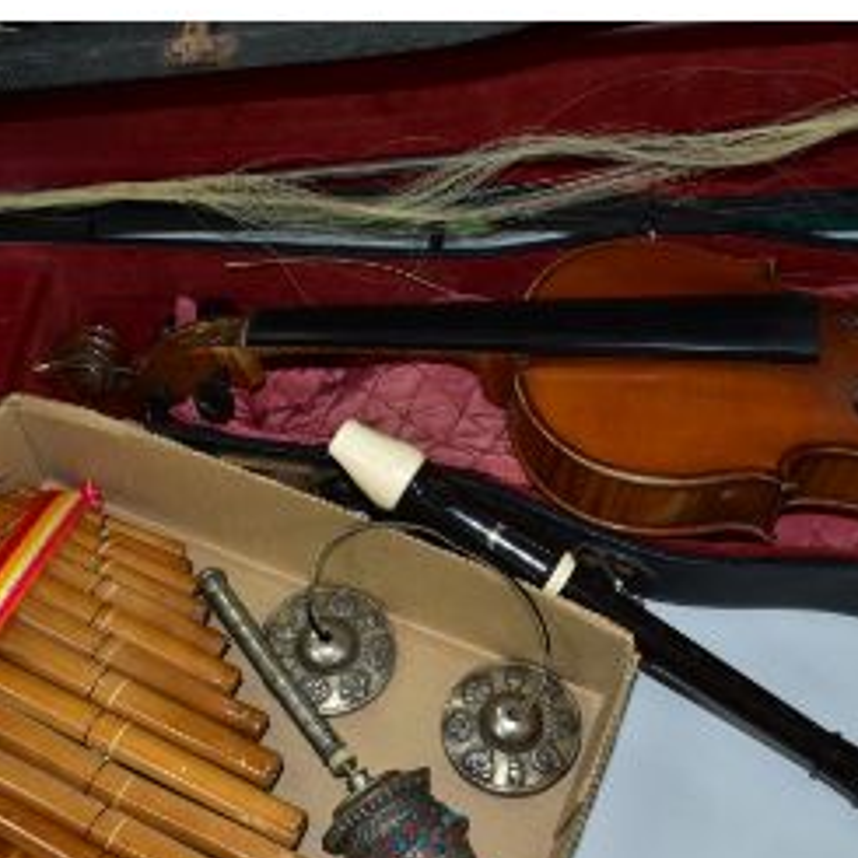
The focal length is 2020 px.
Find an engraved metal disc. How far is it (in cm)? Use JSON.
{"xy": [513, 730], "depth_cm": 91.8}
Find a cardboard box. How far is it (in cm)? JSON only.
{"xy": [386, 737], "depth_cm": 94.3}
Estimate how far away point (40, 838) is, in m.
0.860
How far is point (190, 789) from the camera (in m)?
0.869
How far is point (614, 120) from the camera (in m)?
0.976
